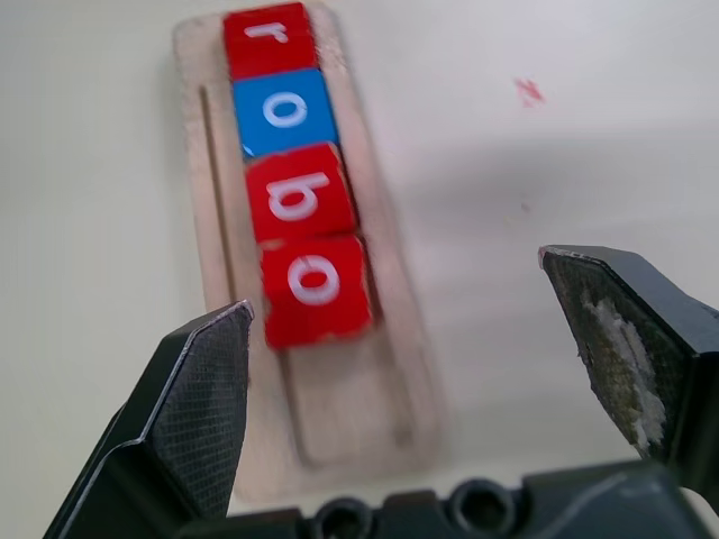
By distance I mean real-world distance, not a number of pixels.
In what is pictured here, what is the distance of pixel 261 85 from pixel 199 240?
5.5 cm

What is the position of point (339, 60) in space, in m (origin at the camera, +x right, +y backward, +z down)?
(-0.005, -0.149, -0.071)

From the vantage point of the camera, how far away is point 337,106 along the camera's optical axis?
0.14m

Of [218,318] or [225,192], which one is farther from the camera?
[225,192]

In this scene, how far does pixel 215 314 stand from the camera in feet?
0.29

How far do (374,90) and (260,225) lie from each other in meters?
0.06

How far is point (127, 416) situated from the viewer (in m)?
0.06

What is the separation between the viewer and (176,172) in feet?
0.45

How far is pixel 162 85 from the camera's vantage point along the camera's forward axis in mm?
147

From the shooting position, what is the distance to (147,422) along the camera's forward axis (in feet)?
0.20

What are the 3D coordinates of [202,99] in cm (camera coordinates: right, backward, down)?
(-4.9, -14.3, -5.5)

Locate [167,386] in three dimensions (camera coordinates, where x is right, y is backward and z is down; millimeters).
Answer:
(-28, -67, 18)

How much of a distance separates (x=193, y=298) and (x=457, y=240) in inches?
3.12

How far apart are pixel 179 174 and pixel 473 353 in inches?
4.09

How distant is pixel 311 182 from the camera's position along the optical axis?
133 millimetres

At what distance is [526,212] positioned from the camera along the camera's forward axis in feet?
0.45

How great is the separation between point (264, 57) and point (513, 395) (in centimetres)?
13.0

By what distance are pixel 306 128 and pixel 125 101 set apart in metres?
0.06

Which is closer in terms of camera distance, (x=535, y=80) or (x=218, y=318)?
(x=218, y=318)

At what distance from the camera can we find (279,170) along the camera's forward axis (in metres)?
0.13

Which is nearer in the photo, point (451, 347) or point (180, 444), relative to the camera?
point (180, 444)
